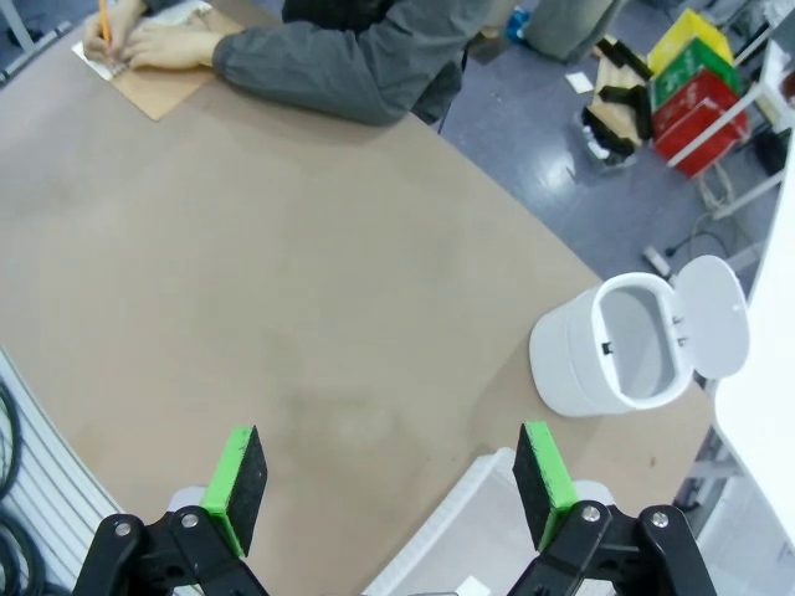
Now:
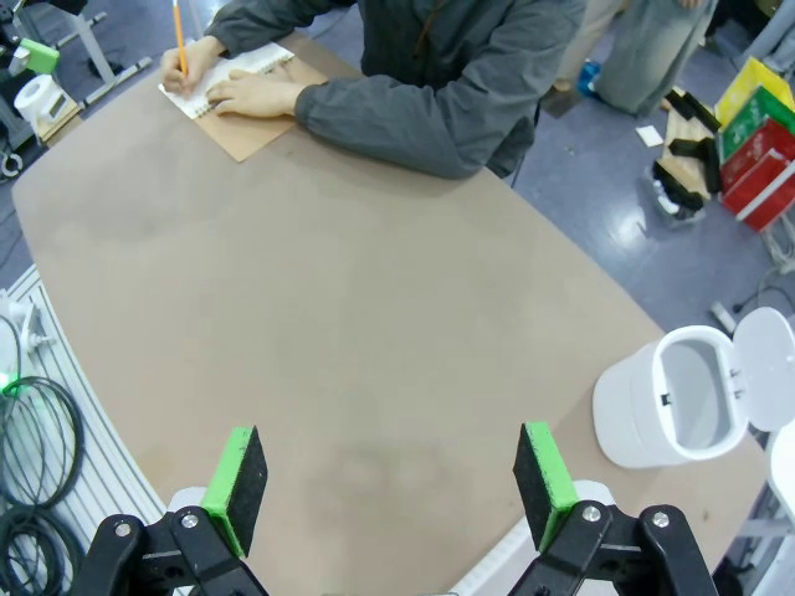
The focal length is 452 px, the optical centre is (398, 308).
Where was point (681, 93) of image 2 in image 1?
[612, 42]
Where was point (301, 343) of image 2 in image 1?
[225, 305]
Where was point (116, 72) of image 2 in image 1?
[35, 39]
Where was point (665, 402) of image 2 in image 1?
[606, 351]
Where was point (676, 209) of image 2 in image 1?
[606, 154]
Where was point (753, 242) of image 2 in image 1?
[685, 188]
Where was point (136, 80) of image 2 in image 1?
[54, 45]
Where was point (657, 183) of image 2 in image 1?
[587, 129]
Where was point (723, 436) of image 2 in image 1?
[668, 384]
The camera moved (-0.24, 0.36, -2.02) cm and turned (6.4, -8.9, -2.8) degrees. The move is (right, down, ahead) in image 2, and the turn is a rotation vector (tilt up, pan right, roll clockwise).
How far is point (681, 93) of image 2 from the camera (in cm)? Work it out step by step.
In image 1: (612, 42)
Lens distortion: too large to triangulate
Depth ~ 194.8 cm
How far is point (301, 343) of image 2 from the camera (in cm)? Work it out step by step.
In image 1: (225, 305)
Lens distortion: too large to triangulate
Depth ~ 50.6 cm
